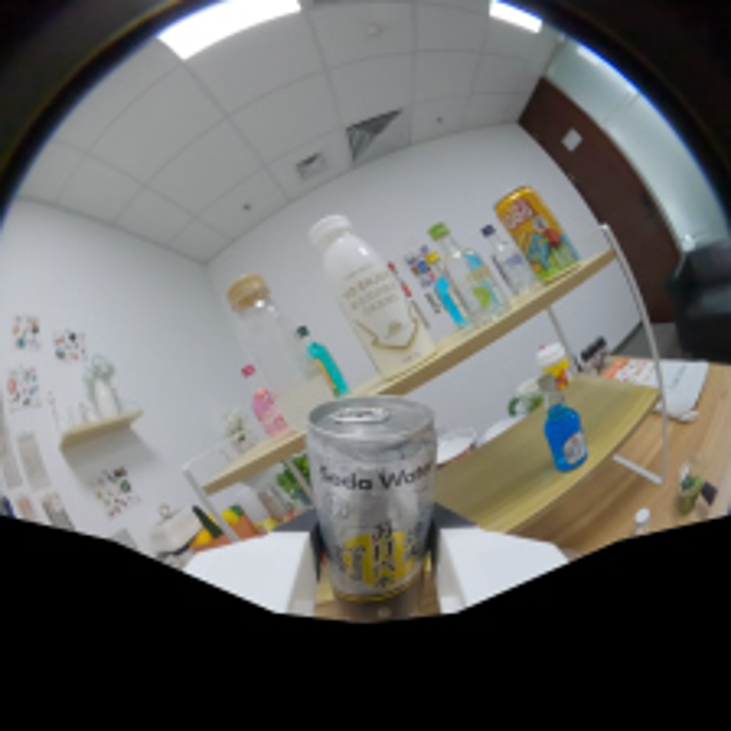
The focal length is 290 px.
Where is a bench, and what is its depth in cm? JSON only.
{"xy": [540, 478], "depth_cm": 23.8}
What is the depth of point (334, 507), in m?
0.09
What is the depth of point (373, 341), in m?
0.22
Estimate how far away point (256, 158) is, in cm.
134.6
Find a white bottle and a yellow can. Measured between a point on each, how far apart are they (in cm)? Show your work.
White bottle: pixel (370, 295), depth ~ 21.3 cm
Yellow can: pixel (536, 233), depth ~ 20.3 cm
Offset across the image ~ 16.6 cm
Depth offset = 21.3 - 20.3 = 1.0 cm
Distance = sqrt(offset across the image**2 + depth offset**2) = sqrt(16.6**2 + 1.0**2) = 16.6 cm
